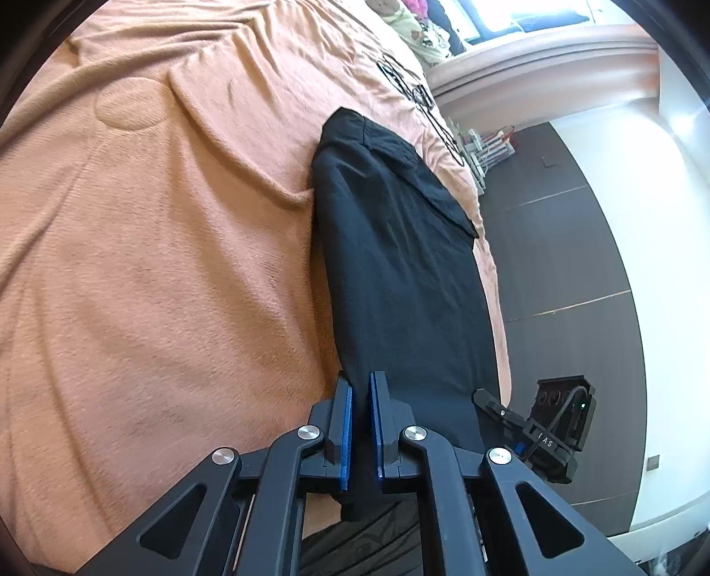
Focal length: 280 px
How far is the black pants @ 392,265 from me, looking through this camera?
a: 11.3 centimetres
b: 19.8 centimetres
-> b
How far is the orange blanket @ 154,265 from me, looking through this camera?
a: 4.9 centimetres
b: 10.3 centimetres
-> b
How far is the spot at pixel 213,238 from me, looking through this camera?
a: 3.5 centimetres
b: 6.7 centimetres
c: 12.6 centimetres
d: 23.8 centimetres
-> c
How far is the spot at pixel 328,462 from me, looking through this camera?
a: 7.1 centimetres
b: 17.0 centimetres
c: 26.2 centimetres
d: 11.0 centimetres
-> a
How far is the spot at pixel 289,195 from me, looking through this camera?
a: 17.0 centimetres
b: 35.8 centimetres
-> a
